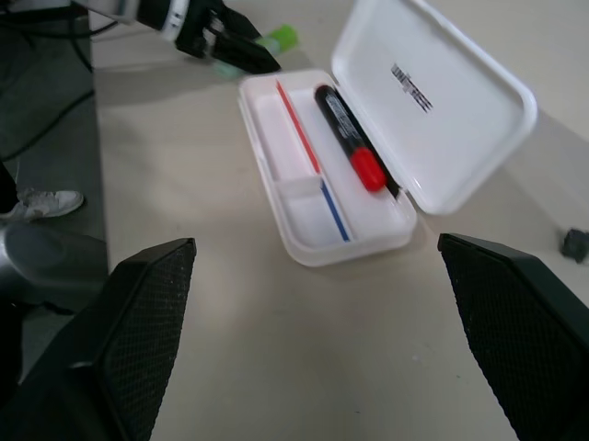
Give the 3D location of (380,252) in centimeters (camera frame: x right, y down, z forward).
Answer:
(5.8, 2.1, 23.5)

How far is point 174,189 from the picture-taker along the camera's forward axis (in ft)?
0.889

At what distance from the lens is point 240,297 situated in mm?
215

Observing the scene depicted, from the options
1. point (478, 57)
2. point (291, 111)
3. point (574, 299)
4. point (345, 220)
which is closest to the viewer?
point (574, 299)

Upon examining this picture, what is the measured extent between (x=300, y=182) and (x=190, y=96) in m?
0.163

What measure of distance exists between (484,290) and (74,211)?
122.8cm

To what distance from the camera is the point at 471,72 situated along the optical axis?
0.658 ft

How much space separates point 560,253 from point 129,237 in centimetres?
28.6

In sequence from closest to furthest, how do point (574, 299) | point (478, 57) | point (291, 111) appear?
point (574, 299) < point (478, 57) < point (291, 111)

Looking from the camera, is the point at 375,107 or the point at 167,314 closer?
the point at 167,314

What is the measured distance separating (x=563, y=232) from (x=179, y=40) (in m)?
0.345

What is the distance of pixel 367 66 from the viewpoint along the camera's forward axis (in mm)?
286

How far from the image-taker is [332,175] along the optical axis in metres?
0.278

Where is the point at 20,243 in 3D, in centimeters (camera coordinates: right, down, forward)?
(-26.8, 2.4, 35.7)

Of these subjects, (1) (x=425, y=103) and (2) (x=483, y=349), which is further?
(1) (x=425, y=103)

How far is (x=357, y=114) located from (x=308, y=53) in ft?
0.468

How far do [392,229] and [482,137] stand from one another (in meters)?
0.078

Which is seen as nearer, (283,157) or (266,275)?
(266,275)

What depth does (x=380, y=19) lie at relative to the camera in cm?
26.8

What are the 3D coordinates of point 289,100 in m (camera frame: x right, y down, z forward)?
(-0.001, -0.106, 0.324)

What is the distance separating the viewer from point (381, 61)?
0.270m

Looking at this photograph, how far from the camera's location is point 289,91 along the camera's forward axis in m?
0.339

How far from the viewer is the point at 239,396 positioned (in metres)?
0.180
